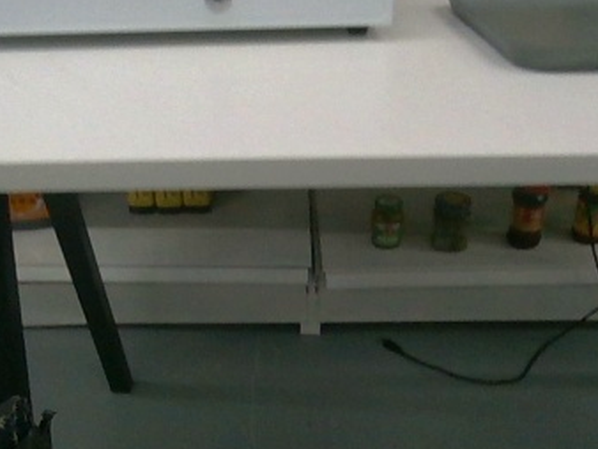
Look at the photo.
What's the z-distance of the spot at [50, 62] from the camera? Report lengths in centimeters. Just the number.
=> 58.5
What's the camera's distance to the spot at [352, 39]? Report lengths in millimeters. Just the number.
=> 646
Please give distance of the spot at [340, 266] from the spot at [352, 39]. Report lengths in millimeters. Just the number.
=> 783
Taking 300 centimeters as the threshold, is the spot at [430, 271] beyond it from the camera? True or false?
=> false
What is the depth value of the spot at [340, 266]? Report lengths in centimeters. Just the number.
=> 138.8
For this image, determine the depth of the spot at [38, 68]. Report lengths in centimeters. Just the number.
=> 57.1
